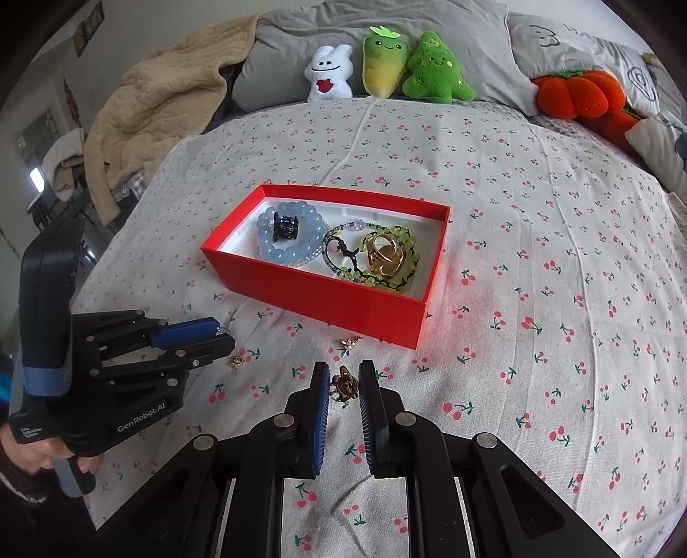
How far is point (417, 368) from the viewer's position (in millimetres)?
164

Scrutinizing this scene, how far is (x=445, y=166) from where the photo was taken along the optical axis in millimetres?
283

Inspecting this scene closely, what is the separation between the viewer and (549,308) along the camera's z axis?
0.166 metres

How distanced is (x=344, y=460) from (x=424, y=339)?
0.318ft

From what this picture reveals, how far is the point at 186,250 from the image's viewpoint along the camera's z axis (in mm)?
274

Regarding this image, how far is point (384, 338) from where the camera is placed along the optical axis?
178 mm

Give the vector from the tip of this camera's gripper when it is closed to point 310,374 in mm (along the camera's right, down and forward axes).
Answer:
(-24, 13, 45)

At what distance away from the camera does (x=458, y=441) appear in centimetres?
6.8

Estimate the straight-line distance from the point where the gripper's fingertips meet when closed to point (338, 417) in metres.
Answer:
0.045

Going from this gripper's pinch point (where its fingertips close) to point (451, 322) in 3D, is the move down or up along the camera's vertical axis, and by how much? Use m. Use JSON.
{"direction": "up", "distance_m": 0.022}

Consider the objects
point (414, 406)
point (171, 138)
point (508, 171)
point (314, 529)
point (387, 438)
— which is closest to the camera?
point (387, 438)

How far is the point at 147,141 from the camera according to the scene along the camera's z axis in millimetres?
636

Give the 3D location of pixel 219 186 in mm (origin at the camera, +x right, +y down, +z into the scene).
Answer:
(-200, -183, 358)

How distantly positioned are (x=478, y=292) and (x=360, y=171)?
0.670 feet

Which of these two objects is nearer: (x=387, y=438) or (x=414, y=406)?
(x=387, y=438)

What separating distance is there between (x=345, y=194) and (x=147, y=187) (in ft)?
2.447

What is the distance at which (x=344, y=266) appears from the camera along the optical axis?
182mm

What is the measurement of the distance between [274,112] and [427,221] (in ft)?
1.459

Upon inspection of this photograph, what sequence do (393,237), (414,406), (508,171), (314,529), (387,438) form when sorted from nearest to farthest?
(387,438)
(314,529)
(414,406)
(393,237)
(508,171)

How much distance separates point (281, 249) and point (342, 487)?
0.167m

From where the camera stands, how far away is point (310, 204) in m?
0.220

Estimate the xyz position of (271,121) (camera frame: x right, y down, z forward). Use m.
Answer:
(-0.143, -0.353, 0.414)

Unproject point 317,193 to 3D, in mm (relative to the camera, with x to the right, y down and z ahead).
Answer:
(-24, -94, 215)

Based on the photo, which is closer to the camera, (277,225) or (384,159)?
(277,225)

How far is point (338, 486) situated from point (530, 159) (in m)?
0.434

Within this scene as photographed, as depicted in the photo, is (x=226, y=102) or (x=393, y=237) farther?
(x=226, y=102)

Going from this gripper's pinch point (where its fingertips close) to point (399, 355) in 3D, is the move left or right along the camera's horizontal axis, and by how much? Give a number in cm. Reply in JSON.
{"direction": "right", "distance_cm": 3.5}
